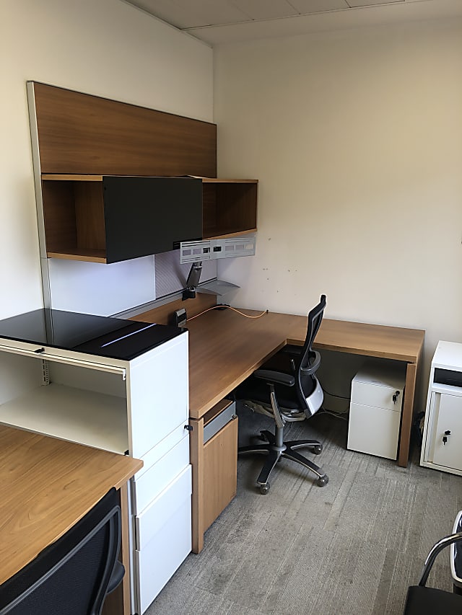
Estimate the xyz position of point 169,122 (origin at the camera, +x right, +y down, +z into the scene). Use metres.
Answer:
(-0.37, -1.11, 2.99)

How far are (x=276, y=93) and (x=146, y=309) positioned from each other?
5.61ft

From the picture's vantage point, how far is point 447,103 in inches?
116

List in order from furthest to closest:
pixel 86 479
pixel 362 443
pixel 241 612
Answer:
pixel 362 443 > pixel 241 612 > pixel 86 479

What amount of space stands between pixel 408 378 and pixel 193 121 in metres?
2.09

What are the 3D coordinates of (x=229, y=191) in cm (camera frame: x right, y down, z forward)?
(-1, -83, 358)

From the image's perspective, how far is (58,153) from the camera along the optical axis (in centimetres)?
223

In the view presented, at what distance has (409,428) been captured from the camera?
289 centimetres

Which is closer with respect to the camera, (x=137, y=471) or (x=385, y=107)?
(x=137, y=471)

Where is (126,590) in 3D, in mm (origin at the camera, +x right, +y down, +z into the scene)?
(-378, 1027, 1809)

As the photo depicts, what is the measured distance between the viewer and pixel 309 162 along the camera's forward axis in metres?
3.37

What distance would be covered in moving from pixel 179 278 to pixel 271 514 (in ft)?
5.10

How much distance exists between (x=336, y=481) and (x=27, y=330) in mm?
1856

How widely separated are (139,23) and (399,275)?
215 cm

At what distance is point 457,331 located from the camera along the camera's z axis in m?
3.19

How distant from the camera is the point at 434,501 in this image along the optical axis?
2637 millimetres

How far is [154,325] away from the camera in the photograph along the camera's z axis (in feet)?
7.02

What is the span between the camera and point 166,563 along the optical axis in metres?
2.05

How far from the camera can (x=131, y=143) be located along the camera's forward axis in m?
2.67

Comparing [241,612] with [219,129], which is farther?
[219,129]

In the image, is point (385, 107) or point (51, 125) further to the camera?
point (385, 107)

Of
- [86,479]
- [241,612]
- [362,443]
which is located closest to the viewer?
[86,479]

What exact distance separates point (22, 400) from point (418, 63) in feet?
9.39
